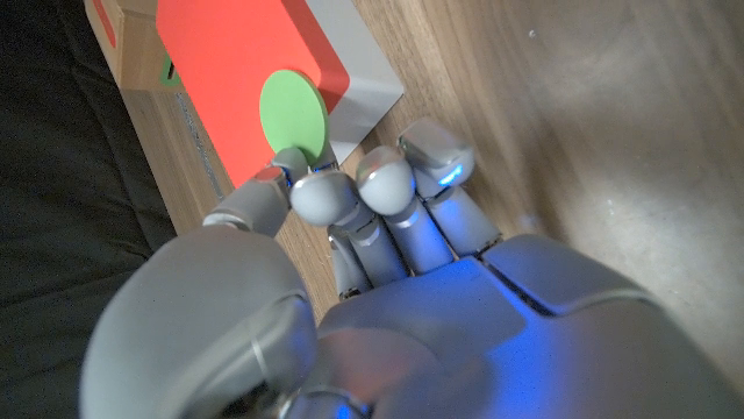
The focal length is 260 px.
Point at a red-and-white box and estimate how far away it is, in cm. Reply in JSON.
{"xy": [237, 70], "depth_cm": 16.5}
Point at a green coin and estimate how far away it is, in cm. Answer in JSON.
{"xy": [292, 111], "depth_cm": 12.3}
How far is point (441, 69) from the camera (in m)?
0.162
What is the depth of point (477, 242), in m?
0.090
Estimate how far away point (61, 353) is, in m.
0.430
